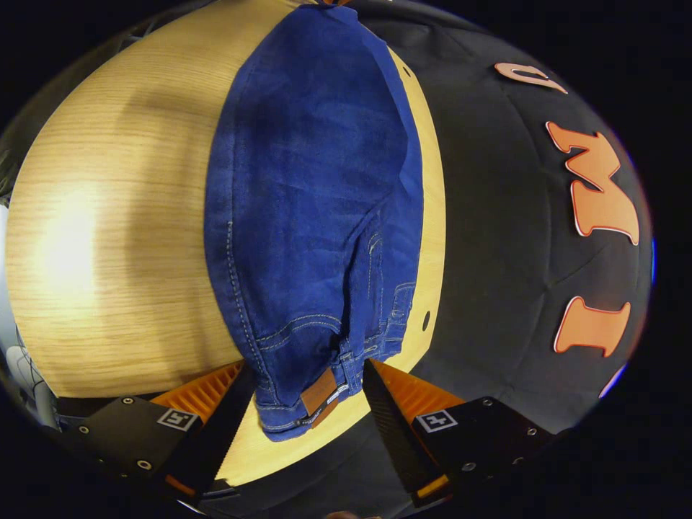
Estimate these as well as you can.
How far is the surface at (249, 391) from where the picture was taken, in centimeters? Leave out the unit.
9.7
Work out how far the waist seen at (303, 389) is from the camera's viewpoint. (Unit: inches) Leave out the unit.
5.3
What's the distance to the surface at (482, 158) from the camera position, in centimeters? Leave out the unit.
50.2
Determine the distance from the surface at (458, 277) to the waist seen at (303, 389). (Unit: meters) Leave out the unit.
0.566
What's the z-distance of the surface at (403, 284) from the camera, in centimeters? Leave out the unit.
29.2
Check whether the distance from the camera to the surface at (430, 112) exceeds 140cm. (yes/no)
no
